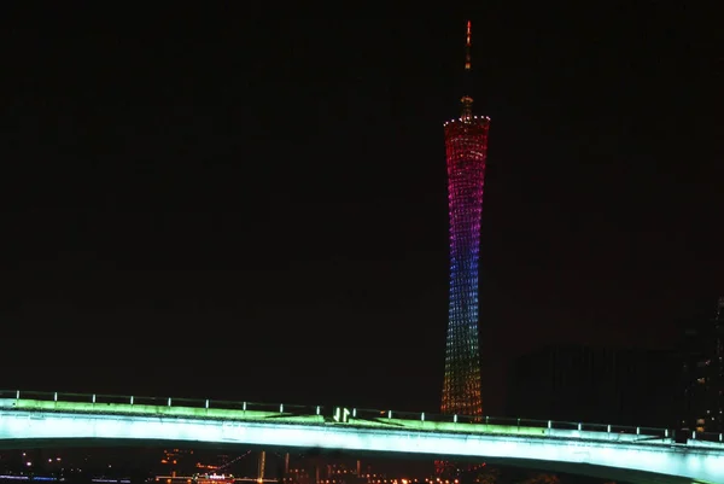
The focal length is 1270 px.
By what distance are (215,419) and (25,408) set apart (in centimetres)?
1108

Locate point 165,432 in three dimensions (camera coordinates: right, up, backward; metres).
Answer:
(-11.78, -11.45, -76.00)

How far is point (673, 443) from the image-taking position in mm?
79625

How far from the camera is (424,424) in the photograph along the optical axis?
7981cm

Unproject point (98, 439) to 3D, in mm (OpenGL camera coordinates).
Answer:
(-15851, -11897, -76062)

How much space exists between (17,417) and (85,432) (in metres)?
4.06

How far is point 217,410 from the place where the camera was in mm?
78000

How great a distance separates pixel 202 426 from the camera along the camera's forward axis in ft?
251

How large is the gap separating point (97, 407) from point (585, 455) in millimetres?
30378

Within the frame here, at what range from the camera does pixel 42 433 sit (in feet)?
245

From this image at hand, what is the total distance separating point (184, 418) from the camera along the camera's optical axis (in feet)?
248

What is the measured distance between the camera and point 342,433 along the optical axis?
78188 millimetres

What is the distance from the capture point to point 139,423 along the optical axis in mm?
75562

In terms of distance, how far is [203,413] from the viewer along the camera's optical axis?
254 ft

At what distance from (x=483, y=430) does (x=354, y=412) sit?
8.32 m

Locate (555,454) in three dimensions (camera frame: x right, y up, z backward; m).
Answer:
(12.23, -13.41, -79.88)

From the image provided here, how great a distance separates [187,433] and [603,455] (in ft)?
85.4

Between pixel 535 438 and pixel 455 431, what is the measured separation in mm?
5107
